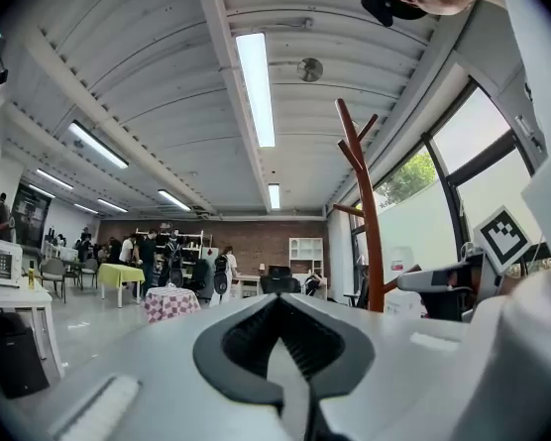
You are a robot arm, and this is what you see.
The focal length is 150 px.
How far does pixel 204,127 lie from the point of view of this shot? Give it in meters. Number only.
1.82
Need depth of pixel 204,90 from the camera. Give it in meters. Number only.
1.29
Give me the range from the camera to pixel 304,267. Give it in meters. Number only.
4.51
